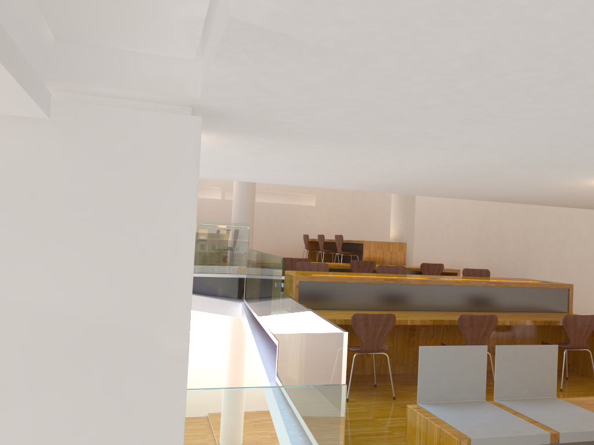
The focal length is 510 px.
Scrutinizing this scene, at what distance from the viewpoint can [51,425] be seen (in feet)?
3.55

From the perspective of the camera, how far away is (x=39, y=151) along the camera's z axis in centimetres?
109

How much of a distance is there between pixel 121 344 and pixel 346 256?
10073mm

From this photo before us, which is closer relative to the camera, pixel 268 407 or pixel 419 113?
pixel 419 113

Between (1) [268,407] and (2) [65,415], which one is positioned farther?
(1) [268,407]

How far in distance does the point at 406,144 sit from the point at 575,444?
2.76 metres

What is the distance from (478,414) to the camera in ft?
9.30

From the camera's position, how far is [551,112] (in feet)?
3.62

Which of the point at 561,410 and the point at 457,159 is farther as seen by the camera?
the point at 561,410

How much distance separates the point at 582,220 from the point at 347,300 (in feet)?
14.4

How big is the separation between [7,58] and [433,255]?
11.0 meters

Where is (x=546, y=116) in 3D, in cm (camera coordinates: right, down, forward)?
(55, -23, 114)

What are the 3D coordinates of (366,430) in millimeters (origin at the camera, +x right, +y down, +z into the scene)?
(464, 1392, 3442)

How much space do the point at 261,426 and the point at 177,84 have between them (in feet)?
6.57

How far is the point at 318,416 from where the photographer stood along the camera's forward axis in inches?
106

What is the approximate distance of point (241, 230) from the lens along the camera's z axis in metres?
7.81

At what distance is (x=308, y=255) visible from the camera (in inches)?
449

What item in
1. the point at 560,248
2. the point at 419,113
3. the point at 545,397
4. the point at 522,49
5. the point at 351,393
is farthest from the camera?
the point at 560,248

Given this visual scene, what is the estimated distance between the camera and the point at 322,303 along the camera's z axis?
4851 millimetres

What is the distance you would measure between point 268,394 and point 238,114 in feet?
5.85

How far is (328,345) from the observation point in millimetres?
3055

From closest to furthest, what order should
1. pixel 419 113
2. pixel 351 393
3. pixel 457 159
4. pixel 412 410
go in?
pixel 419 113 → pixel 457 159 → pixel 412 410 → pixel 351 393

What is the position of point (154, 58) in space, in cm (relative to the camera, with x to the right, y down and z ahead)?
(-31, -35, 111)
